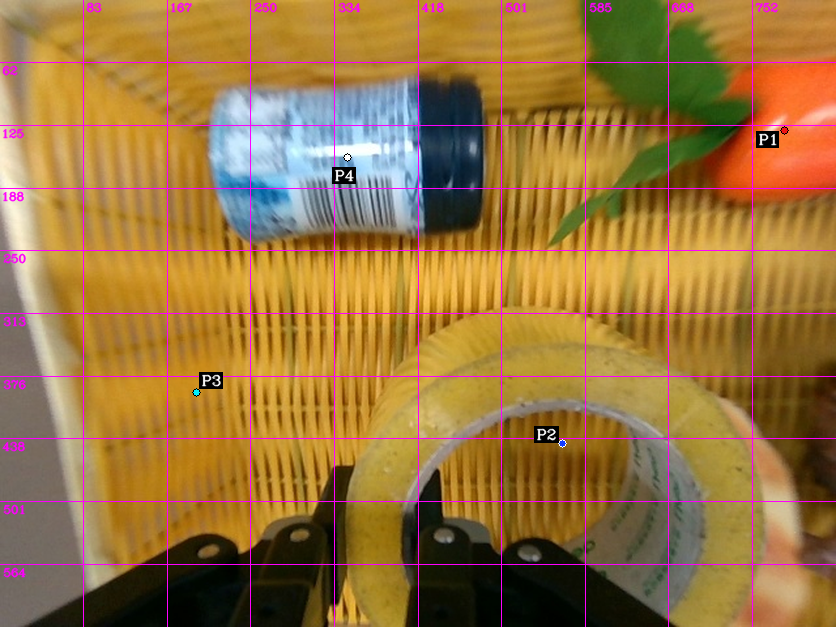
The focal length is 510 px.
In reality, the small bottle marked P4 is 1.7 inches wide.
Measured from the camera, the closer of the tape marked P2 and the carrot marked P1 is the carrot.
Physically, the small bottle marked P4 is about 3.1 inches in length.
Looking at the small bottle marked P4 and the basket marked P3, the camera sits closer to the small bottle.
